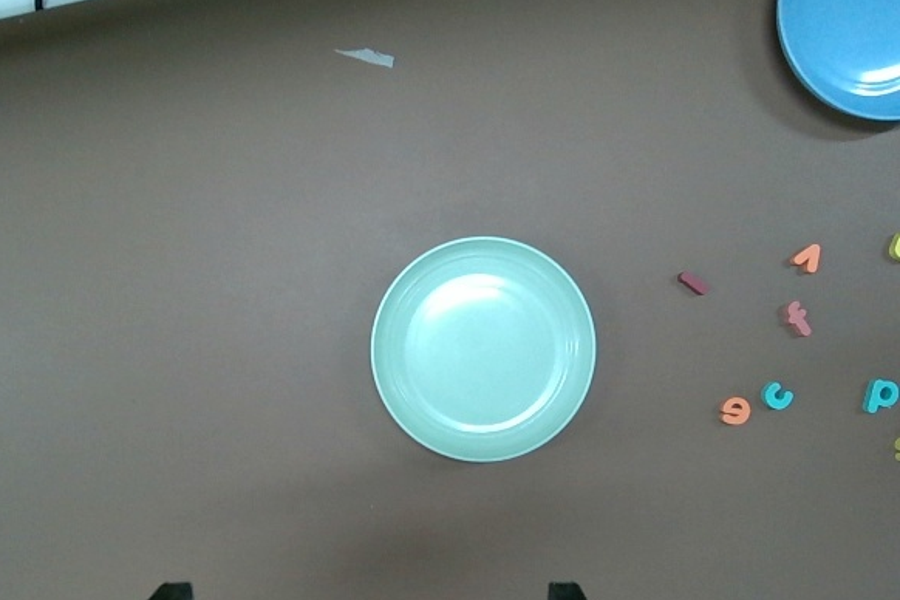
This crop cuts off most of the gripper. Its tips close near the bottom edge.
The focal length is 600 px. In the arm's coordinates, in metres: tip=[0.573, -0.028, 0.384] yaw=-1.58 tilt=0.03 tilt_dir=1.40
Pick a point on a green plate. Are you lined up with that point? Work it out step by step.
Green plate: pixel (483, 337)
Going straight down, the gripper lands at: (409, 403)
Error right in the image ~ 0.066 m
Error up in the image ~ 0.057 m
Image right, in the arm's axes = (cos(yaw), sin(yaw)) = (cos(-1.58), sin(-1.58)) = (-0.009, -1.000)
Image up, in the arm's axes = (-sin(yaw), cos(yaw)) = (1.000, -0.009)
Move = error right * image right + error up * image up = 0.066 * (-0.009, -1.000) + 0.057 * (1.000, -0.009) = (0.056, -0.067) m
Goal = tip + move = (0.573, -0.028) + (0.056, -0.067) = (0.629, -0.095) m
Length of the move = sqrt(0.056**2 + (-0.067)**2) = 0.087 m
Lined up (within 0.02 m)? 0.087 >= 0.02, so no
